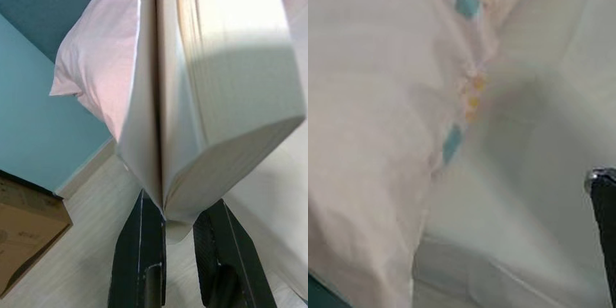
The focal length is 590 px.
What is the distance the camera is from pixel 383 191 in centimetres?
41.7

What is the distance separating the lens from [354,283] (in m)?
0.422

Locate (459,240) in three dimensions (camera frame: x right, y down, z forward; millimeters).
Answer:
(-3, 68, 475)

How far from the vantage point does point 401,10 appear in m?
0.473

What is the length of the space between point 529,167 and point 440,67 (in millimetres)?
113

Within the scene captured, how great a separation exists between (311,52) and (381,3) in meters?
0.076

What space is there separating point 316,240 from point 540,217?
176 millimetres

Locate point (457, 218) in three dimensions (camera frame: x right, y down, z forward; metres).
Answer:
(-0.004, 0.052, 0.481)

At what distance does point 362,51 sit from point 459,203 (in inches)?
5.77

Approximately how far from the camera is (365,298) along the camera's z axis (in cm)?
41.9

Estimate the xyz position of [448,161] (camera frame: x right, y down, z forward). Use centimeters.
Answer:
(-1.2, 0.6, 50.5)

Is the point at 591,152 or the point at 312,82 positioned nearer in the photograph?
the point at 312,82

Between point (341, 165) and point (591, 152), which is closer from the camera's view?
point (341, 165)

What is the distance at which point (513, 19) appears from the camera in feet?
2.002

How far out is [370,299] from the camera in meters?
0.415

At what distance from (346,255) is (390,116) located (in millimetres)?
107

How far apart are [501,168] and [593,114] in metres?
0.098

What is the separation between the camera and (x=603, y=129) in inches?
20.63

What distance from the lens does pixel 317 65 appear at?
1.409 feet

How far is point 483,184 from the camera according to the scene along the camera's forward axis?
1.633 feet
